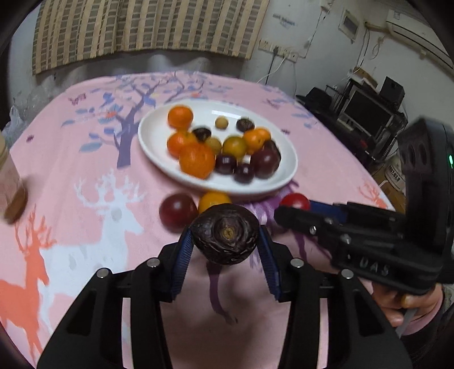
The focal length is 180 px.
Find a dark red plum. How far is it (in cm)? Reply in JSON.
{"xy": [176, 211], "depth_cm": 15.4}
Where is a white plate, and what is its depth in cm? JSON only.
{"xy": [159, 141], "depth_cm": 24.9}
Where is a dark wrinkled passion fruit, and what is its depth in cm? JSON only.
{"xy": [225, 234], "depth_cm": 10.6}
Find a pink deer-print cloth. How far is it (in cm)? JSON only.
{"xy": [85, 175], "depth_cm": 18.2}
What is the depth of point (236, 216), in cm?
11.4
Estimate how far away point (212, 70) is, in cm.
94.0
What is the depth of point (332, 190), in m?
0.280
